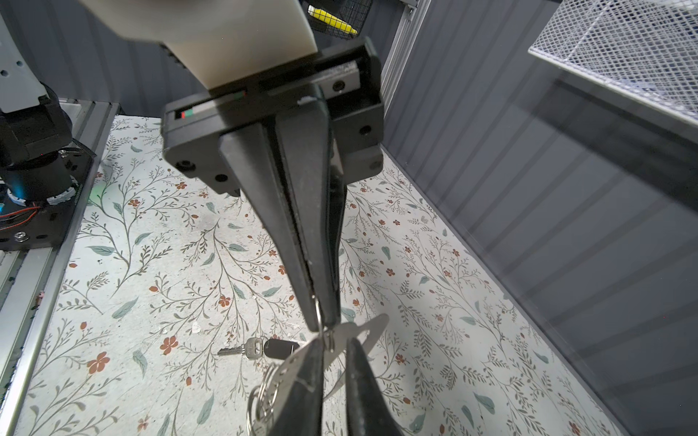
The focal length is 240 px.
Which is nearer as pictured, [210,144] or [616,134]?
[210,144]

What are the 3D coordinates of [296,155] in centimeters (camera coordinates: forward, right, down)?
(9.5, -1.5, -2.1)

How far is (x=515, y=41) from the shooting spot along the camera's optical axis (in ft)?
1.636

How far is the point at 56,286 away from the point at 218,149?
1.228 feet

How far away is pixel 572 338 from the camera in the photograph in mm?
454

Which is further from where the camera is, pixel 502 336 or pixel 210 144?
pixel 502 336

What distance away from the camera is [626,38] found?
0.300m

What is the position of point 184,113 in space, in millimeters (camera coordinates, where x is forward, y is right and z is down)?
(107, -66, -40)

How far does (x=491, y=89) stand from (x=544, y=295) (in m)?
0.422

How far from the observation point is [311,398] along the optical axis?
0.212 feet

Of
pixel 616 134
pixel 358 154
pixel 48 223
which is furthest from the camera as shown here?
pixel 616 134

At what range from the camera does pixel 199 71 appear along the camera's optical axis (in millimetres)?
98

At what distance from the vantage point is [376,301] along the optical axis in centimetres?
41.3

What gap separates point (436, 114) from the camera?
0.682 metres

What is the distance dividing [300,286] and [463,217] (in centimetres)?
64.1

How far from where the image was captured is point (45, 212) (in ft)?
1.148

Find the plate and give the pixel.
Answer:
(364, 327)

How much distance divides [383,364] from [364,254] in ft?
0.602
